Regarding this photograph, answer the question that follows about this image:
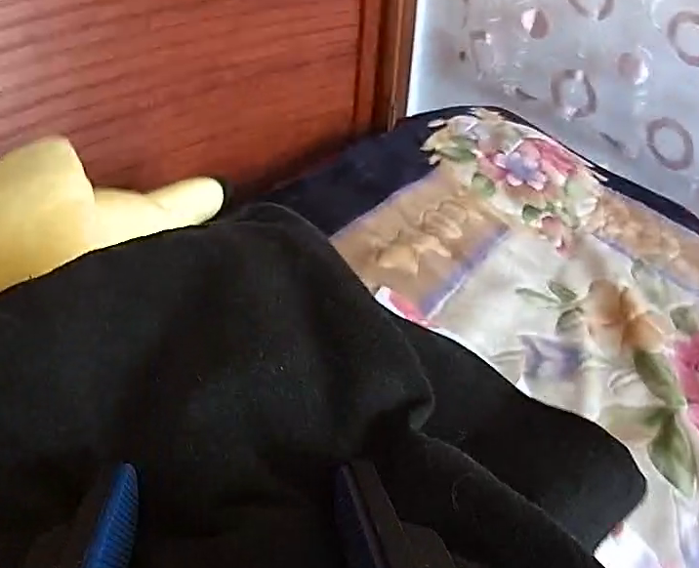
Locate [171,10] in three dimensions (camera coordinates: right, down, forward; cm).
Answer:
(-21.6, -35.9, 70.7)

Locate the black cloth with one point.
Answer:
[7,465]

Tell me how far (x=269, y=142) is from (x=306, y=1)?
0.799 feet

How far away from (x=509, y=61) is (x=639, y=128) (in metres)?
0.41

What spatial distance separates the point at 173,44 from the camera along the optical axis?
73.3 centimetres

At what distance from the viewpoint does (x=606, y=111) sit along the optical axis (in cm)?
148.7

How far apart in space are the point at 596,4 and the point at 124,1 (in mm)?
1240

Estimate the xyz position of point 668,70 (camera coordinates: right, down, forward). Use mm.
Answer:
(829, -543, 1327)

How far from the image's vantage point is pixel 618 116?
1471mm

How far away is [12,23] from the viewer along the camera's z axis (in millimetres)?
535

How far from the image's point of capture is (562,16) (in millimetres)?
1448

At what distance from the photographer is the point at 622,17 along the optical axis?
1.34 m

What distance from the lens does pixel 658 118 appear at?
1.40m

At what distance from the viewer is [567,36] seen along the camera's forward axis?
1.47 meters
